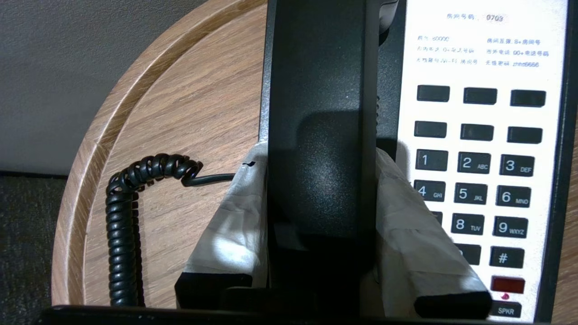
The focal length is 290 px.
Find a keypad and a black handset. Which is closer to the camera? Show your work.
Keypad: pixel (470, 194), depth ≈ 14.2 cm
Black handset: pixel (326, 36), depth ≈ 8.8 cm
Compare the depths: 8.8 < 14.2
Answer: black handset
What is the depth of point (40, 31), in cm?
27.8
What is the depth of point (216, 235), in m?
0.07
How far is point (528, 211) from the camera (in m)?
0.14
